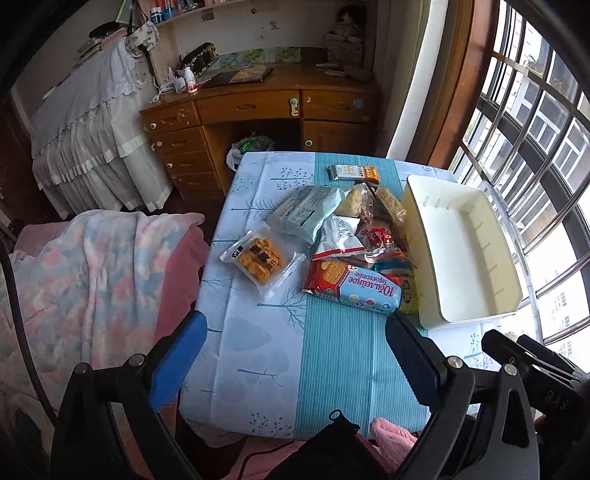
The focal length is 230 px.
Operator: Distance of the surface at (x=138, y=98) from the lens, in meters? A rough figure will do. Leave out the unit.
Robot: 0.85
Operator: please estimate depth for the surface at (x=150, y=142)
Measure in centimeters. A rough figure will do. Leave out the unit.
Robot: 107
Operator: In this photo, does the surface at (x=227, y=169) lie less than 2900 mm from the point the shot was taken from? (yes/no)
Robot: yes
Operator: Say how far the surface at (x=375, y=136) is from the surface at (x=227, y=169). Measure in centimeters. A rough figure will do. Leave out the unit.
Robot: 92
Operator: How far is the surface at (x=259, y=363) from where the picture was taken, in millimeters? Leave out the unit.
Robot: 341
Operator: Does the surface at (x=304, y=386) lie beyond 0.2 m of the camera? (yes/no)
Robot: yes
